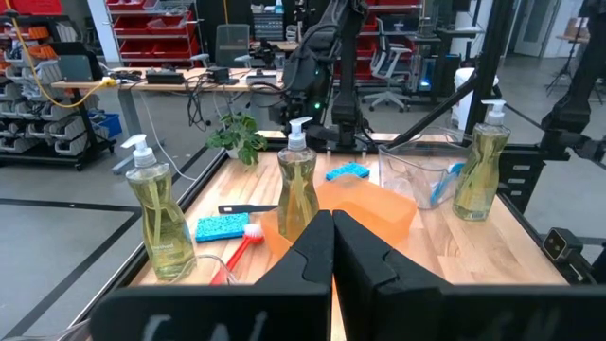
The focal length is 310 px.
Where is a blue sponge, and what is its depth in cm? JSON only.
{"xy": [218, 227], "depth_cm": 61.7}
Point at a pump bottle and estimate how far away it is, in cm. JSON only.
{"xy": [167, 238], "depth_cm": 48.4}
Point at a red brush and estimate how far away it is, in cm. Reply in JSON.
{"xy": [253, 232], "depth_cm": 57.7}
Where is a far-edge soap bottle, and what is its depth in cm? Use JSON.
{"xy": [297, 204], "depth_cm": 49.4}
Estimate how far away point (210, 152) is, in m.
2.989
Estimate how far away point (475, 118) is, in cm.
86.3
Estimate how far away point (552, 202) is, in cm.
220.6
